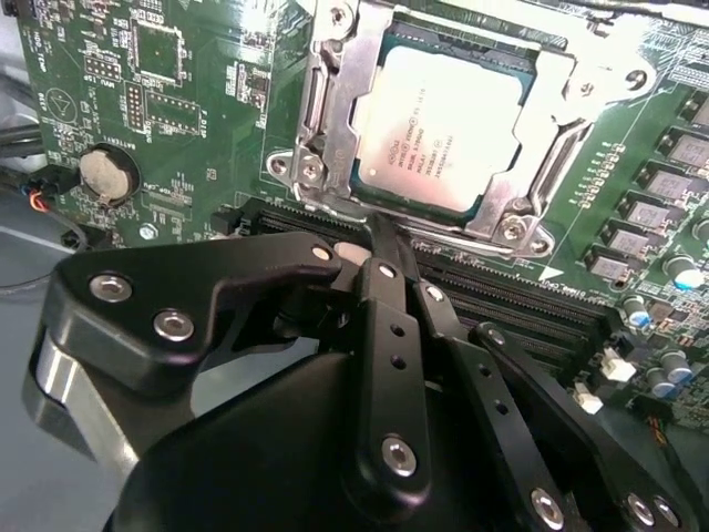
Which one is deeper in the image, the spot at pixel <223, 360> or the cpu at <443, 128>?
the cpu at <443, 128>

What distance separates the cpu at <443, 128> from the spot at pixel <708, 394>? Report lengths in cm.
15.5cm

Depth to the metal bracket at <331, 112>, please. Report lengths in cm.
13.5cm

